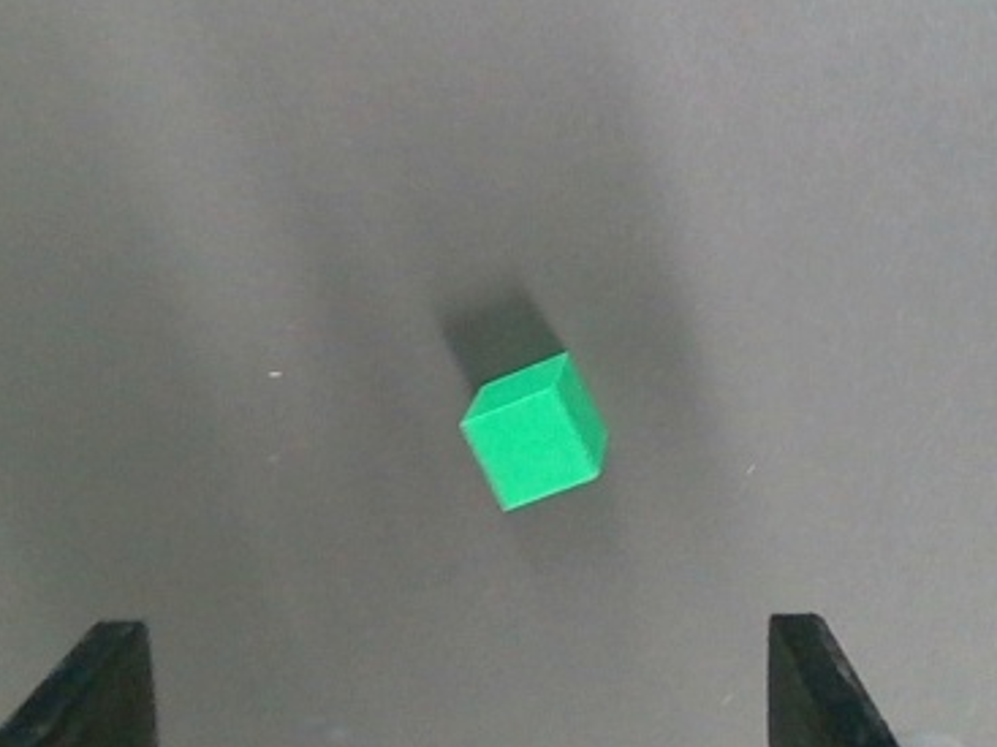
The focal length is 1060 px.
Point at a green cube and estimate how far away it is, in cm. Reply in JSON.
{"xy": [536, 433], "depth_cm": 34.9}
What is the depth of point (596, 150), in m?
0.355
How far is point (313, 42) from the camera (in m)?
0.360
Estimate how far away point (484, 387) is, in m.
0.378
